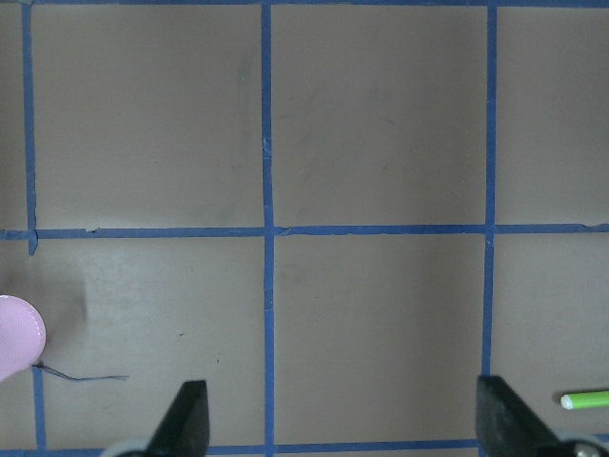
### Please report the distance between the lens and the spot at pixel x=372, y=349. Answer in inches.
approximately 18.9 in

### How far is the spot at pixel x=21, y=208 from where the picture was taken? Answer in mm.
approximately 459 mm

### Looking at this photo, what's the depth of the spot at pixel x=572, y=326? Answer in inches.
approximately 19.2 in

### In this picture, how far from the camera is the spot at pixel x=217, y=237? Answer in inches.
approximately 18.4 in

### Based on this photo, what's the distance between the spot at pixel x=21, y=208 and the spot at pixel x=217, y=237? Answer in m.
approximately 0.205 m

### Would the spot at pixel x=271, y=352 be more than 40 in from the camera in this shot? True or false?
false

